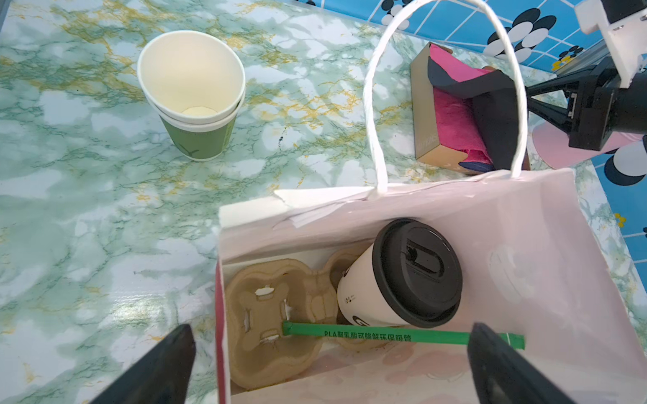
Point column 191, row 194 appears at a camera distance of 34.4 centimeters.
The pulp carrier at column 272, row 321 appears at a camera distance of 32.1 centimeters.
From where the picture was taken, point column 103, row 241 is about 30.2 centimeters away.
The additional distance from the camera to point column 221, row 7, beyond the white paper cup at column 367, row 295, is 17.1 centimeters.
In camera coordinates, point column 115, row 147 has a depth of 32.7 centimeters.
From the lens, point column 69, row 41 is about 33.9 centimeters away.
Of point column 405, row 152 and point column 516, row 382, the one in front from the camera's view is point column 516, row 382.
